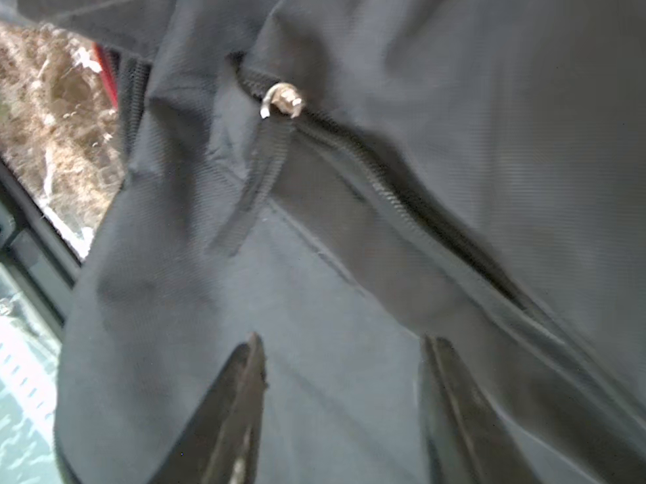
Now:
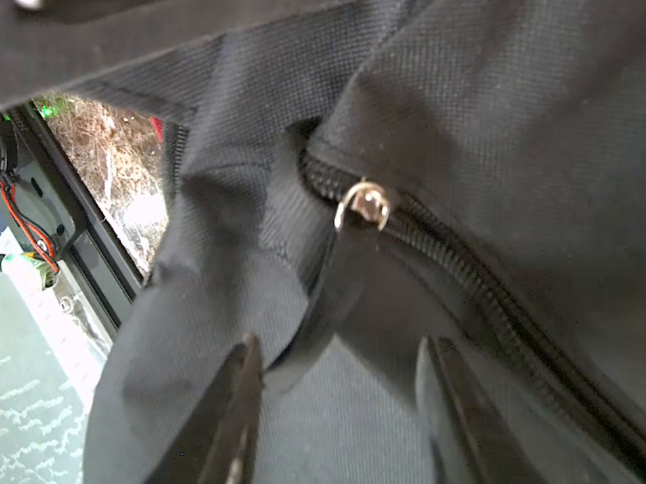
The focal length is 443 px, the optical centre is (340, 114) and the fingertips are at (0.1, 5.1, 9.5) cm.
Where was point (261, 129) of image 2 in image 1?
[207, 63]
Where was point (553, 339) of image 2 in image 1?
[414, 191]
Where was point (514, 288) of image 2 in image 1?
[388, 162]
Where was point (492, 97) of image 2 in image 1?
[362, 27]
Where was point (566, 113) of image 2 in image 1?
[411, 35]
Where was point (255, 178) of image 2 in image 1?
[202, 103]
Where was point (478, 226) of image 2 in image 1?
[361, 121]
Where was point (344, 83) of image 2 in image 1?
[264, 20]
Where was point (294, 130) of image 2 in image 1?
[231, 57]
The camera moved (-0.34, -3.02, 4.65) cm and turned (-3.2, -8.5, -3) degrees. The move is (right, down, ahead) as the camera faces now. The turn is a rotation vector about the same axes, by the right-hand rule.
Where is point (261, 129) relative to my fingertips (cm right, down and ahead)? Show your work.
In image 1: (207, 63)
Lens distortion: small
Without the rotation = (207, 63) rotated by (3.2, 8.5, 3) degrees = (279, 35)
Disparity in y = 35 − 129 = -94 px
Pixels from centre = 35 − 114 = -79 px
Depth = (focal length × move down − pixels from centre × move ahead) ÷ disparity = (443 × (-3.02) − (-79) × 4.65) ÷ (-94) = (-1337.86 − (-367.35)) ÷ (-94) = -970.51 ÷ (-94) = 10.3 cm
Right of the camera = (x − centre x) × depth ÷ focal length = (261 − 340) × 10.3 ÷ 443 = -1.8 cm
Down from the camera = (y − centre y) × depth ÷ focal length = (129 − 114) × 10.3 ÷ 443 = 0.3 cm
From the fingertips = (right, down, depth) − fingertips = (-1.8, 0.3, 10.3) − (0.1, 5.1, 9.5) = (-1.9, -4.8, 0.8) cm
Between the fingers? no
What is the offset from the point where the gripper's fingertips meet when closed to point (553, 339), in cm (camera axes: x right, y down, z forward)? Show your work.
In image 1: (414, 191)
Lens distortion: small
Without the rotation = (414, 191) rotated by (3.2, 8.5, 3) degrees = (479, 174)
Disparity in y = 174 − 339 = -165 px
Pixels from centre = 174 − 114 = 60 px
Depth = (focal length × move down − pixels from centre × move ahead) ÷ disparity = (443 × (-3.02) − 60 × 4.65) ÷ (-165) = (-1337.86 − 279) ÷ (-165) = -1616.86 ÷ (-165) = 9.8 cm
Right of the camera ≈ 4.7 cm
Down from the camera ≈ 4.7 cm
From the fingertips = (right, down, depth) − fingertips = (4.7, 4.7, 9.8) − (0.1, 5.1, 9.5) = (4.6, -0.4, 0.3) cm
Between the fingers? maybe
